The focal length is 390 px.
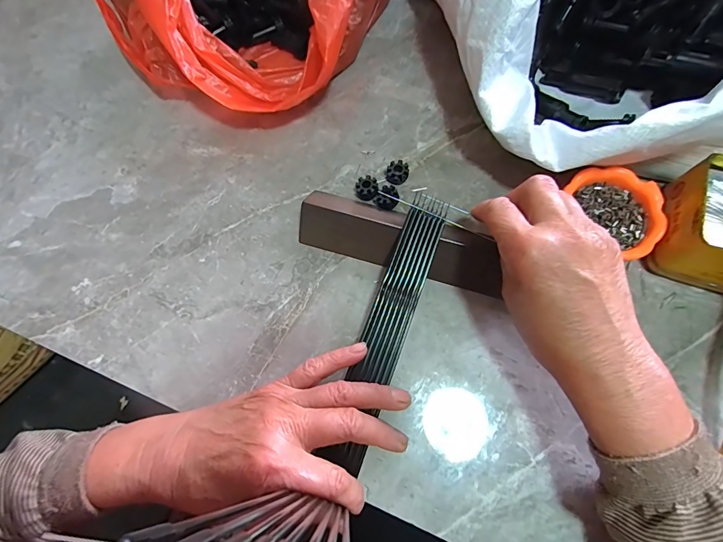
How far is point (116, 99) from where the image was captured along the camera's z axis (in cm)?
38.4

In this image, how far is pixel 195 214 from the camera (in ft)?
1.121

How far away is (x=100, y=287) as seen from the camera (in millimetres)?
327

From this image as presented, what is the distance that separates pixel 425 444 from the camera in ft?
0.934

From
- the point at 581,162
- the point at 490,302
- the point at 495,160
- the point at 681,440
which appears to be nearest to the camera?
the point at 681,440

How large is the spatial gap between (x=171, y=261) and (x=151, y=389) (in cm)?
10.4

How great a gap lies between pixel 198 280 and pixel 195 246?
3.0cm

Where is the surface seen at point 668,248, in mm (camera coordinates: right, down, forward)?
(232, -17, 297)

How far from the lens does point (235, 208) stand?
1.123 ft

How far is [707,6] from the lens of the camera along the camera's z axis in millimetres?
296

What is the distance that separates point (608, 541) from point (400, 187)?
29.5cm

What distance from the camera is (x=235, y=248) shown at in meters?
0.331

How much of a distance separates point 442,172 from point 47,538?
1.253 ft

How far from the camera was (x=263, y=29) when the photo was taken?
15.27 inches

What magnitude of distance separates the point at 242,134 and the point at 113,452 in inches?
10.79

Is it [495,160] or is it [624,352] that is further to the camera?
[495,160]

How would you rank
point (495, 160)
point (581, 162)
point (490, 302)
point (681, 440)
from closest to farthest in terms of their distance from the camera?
1. point (681, 440)
2. point (581, 162)
3. point (490, 302)
4. point (495, 160)

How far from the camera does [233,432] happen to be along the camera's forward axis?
0.241 m

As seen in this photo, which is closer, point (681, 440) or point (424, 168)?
point (681, 440)

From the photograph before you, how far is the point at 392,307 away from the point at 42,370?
130.0 centimetres

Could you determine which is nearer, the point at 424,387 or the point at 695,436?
the point at 695,436

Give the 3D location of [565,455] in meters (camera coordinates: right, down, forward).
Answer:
(0.145, 0.131, 0.279)

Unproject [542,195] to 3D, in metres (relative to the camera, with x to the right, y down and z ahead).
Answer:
(0.112, -0.047, 0.244)
